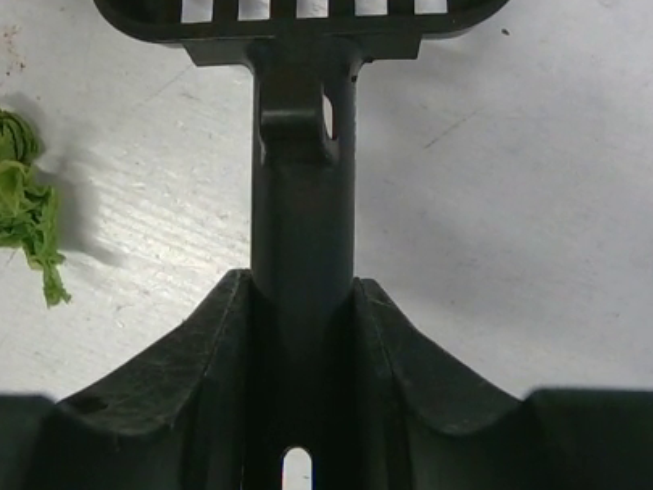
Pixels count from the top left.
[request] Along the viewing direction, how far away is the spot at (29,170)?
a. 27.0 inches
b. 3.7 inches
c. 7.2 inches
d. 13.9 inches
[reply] c
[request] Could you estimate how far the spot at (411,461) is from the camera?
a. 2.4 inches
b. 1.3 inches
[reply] a
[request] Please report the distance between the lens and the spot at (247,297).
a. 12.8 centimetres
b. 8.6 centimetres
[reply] a
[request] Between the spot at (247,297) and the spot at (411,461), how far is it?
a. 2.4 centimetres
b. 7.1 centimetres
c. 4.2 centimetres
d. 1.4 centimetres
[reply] b
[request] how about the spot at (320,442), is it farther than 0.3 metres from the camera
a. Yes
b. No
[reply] b
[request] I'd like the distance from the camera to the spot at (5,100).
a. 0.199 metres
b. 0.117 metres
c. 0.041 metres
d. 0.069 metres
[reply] a
